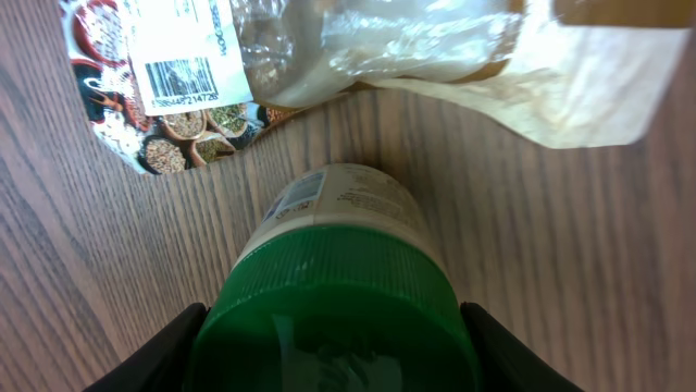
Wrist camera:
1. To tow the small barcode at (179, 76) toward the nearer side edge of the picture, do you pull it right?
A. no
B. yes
A
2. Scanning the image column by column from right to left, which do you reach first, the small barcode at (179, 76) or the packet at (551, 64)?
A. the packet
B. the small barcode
A
